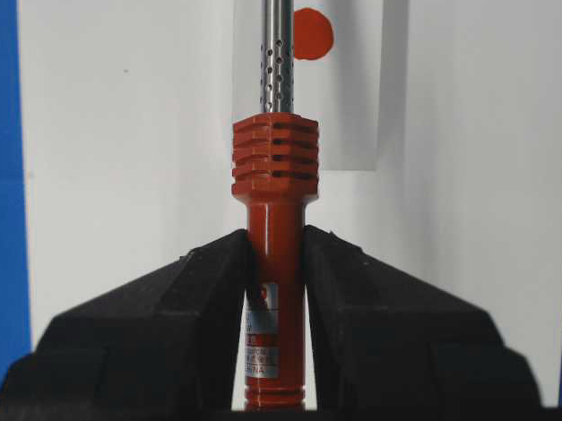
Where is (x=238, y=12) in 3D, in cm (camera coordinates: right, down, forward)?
(-1.6, -7.3, 21.7)

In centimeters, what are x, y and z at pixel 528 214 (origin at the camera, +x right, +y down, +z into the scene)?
(10.3, 0.2, 24.3)

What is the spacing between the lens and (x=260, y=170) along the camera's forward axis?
15.4cm

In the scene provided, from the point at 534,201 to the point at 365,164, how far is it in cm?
7.7

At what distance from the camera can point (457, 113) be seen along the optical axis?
0.238 meters

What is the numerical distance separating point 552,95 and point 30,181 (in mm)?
214

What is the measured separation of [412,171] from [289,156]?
0.325ft

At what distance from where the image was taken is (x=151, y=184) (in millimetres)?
234

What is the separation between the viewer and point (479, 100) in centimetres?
23.8

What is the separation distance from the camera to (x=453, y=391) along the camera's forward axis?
7.1 cm

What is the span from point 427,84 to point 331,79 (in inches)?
1.70

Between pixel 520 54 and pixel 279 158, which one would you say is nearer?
pixel 279 158

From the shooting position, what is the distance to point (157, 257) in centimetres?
23.7

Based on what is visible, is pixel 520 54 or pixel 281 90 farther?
pixel 520 54

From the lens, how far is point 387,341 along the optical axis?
0.078m

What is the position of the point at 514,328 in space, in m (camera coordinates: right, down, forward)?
(0.099, 0.050, 0.246)

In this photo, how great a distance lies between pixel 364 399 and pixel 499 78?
20.0 centimetres

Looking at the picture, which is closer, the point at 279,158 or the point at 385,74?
the point at 279,158

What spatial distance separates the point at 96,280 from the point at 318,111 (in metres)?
0.113

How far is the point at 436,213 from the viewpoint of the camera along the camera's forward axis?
24.1 centimetres

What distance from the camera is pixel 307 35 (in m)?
0.216
